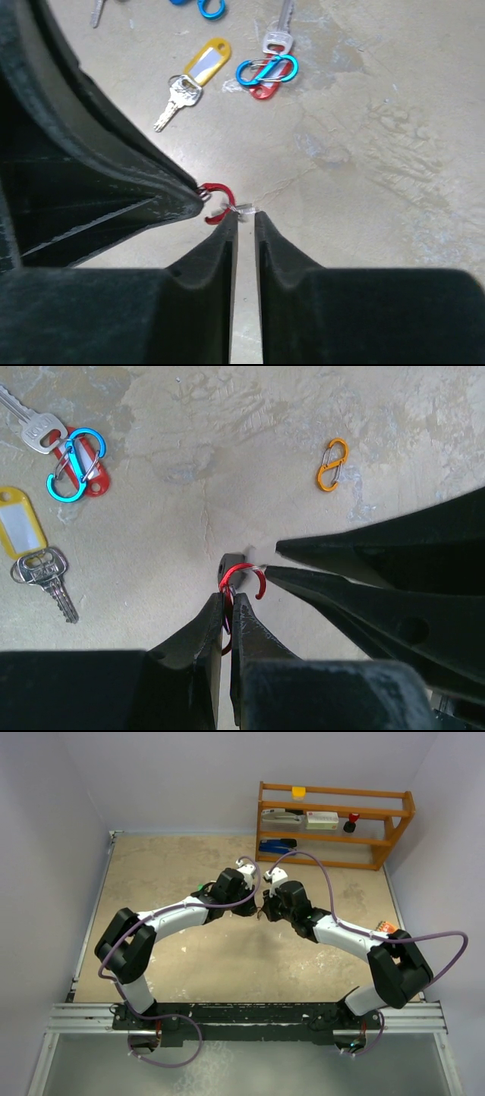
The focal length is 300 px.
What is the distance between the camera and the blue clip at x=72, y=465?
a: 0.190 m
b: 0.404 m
a
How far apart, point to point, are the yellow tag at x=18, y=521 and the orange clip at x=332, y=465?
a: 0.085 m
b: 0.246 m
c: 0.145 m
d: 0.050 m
b
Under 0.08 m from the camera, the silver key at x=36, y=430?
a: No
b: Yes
a
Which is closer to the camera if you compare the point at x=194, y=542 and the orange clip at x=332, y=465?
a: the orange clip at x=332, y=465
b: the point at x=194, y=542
b
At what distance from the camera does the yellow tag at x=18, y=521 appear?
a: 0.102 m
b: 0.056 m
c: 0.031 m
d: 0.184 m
d
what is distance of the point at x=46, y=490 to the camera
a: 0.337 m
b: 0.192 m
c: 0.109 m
b
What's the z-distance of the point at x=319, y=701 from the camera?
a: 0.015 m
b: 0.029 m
b
